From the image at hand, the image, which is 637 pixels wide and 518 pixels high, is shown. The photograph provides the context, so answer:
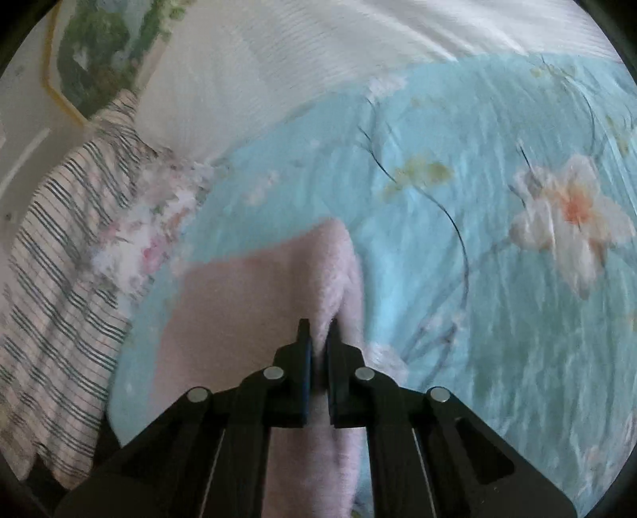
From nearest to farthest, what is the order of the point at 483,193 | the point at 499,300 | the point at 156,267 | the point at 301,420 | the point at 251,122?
the point at 301,420 < the point at 499,300 < the point at 483,193 < the point at 251,122 < the point at 156,267

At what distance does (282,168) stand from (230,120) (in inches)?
8.55

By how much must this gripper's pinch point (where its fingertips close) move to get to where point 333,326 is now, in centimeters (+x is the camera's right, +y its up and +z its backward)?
(0.6, 0.8, 2.3)

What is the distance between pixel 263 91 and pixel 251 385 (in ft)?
1.438

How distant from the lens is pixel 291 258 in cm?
15.4

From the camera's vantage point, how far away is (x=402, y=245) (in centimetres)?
16.9

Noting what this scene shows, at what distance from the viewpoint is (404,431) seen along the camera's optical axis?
51mm

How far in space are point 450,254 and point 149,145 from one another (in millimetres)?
766

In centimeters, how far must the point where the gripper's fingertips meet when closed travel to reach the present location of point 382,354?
4.2

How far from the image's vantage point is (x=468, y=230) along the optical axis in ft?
0.471

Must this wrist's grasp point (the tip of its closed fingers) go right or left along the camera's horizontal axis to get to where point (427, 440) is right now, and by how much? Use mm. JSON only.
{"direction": "right", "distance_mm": 33}

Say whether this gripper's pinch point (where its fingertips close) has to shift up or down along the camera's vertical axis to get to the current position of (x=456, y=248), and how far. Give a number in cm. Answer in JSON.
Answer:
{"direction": "up", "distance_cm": 4.5}

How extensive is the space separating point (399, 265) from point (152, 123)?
0.674 metres

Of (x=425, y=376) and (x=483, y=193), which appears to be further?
(x=483, y=193)

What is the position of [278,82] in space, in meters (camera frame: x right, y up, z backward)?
(-0.062, 0.297, -0.322)

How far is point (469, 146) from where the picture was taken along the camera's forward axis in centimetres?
16.3

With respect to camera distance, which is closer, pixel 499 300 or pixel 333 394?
pixel 333 394

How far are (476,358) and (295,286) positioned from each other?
109 millimetres

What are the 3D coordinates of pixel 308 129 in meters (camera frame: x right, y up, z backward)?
(-0.011, 0.195, -0.323)

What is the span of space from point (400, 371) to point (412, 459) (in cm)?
8.6

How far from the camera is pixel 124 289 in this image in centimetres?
44.9

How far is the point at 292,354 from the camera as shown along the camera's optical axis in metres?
0.091

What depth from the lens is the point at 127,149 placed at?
501 mm

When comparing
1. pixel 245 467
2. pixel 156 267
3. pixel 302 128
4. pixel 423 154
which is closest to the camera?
pixel 245 467

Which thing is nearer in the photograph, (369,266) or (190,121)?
(369,266)

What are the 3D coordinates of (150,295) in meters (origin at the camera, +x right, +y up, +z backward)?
(-0.361, -0.073, -0.442)

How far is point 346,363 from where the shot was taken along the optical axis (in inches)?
3.40
